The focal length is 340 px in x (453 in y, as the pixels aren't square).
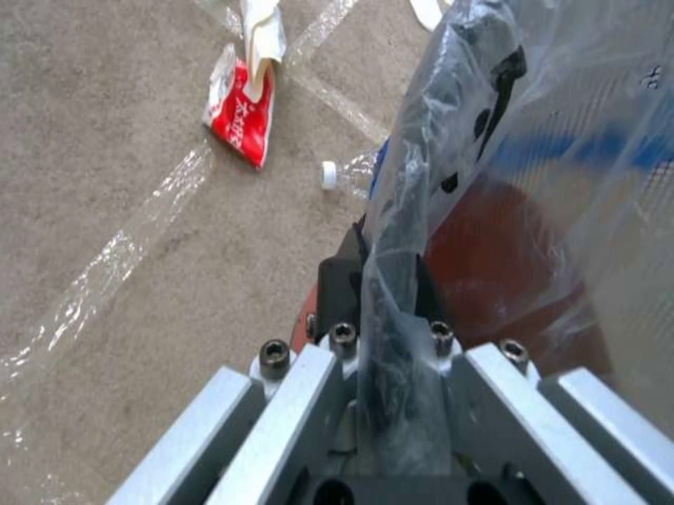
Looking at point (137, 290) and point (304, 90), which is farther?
point (304, 90)

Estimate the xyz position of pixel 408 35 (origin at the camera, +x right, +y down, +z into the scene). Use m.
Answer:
(0.169, -0.384, 0.806)

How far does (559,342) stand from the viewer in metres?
0.20

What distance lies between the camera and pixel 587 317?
188 mm

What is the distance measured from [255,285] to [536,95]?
1.204ft

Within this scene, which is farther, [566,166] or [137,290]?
[137,290]

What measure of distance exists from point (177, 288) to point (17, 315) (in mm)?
156

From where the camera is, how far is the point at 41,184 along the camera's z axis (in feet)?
1.38

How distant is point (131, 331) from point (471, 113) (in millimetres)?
397

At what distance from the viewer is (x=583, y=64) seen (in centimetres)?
13.9

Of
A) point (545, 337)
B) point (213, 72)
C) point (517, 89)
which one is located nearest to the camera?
point (517, 89)

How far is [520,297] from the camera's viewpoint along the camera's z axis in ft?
0.66

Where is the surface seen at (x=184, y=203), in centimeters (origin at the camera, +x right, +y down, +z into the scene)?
(-20.9, -5.0, 46.5)

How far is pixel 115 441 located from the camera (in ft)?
1.11

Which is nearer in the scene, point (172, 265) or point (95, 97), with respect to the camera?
point (172, 265)

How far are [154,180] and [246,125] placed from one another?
0.14 m

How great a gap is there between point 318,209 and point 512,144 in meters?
0.38

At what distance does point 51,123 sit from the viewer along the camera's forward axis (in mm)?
455

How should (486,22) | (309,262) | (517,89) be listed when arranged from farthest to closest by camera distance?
(309,262)
(517,89)
(486,22)

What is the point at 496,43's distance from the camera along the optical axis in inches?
4.72

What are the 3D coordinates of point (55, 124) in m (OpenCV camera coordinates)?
(-0.381, -0.129, 0.455)

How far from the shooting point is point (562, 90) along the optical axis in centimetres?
14.5

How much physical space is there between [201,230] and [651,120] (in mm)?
444
